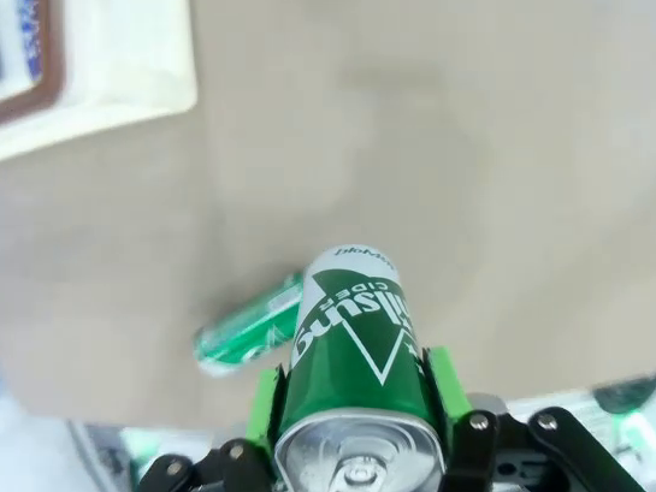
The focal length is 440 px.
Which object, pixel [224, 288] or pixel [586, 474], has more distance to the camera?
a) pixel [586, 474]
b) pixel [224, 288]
b

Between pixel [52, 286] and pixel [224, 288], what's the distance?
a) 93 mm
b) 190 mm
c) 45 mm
b

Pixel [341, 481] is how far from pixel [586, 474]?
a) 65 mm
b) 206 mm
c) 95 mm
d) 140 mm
a

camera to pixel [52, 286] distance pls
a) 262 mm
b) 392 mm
b

